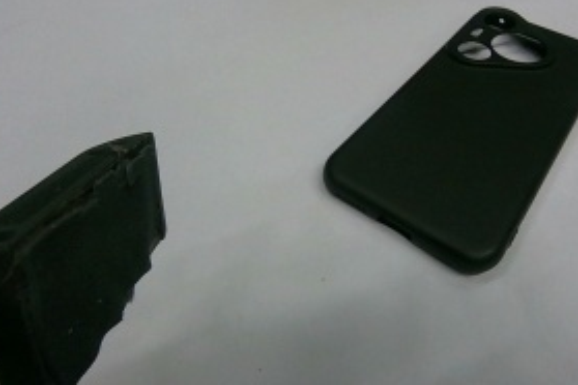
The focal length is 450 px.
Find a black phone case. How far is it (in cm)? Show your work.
Position in the image: (440, 166)
Opposite edges: (405, 83), (546, 171)
Size in the image = √((546 - 405)² + (171 - 83)²) = 166 px
Physical size ≈ 7.5 cm
Depth = focal length × physical size / size in the image = 450 × 7.5 / 166 = 20.3 cm
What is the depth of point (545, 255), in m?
0.168
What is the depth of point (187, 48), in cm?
25.8
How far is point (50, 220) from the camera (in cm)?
6.1
